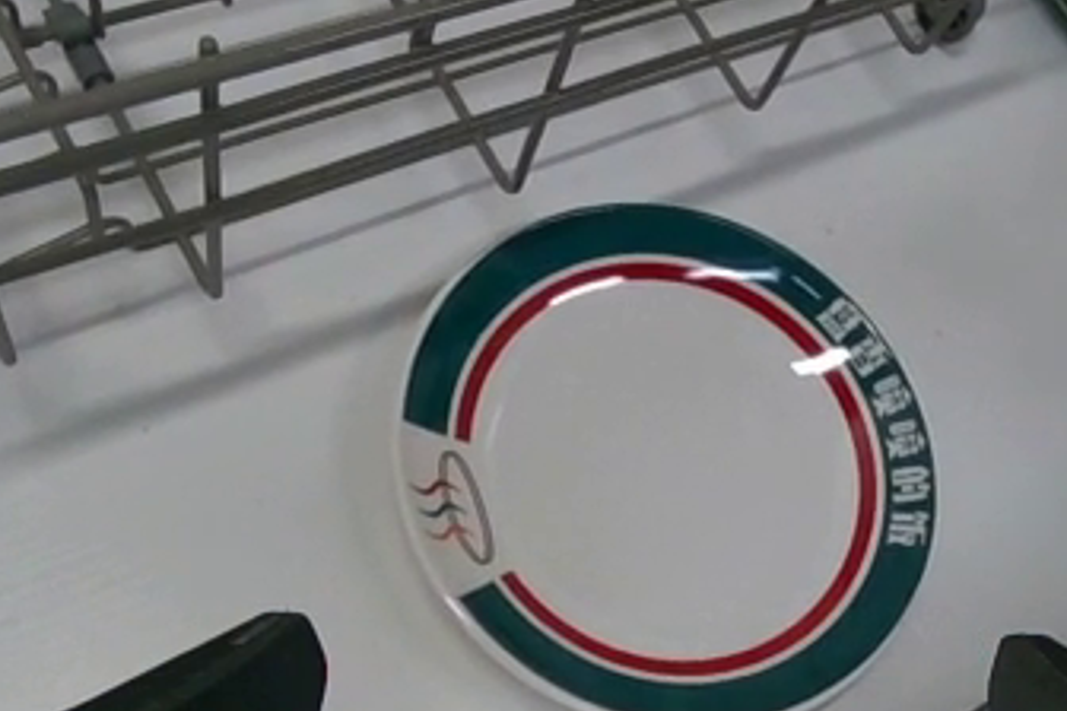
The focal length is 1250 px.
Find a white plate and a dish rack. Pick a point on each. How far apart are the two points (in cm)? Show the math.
White plate: pixel (668, 449), depth ≈ 45.4 cm
Dish rack: pixel (39, 39), depth ≈ 40.6 cm
Difference across the image ≈ 24.5 cm
Depth difference = 45.4 - 40.6 = 4.8 cm
Total distance = sqrt(difference across the image^2 + depth difference^2) = sqrt(24.5^2 + 4.8^2) = 25.0 cm
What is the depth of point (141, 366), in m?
0.410
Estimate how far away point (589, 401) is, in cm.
45.0
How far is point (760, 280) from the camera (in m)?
0.481
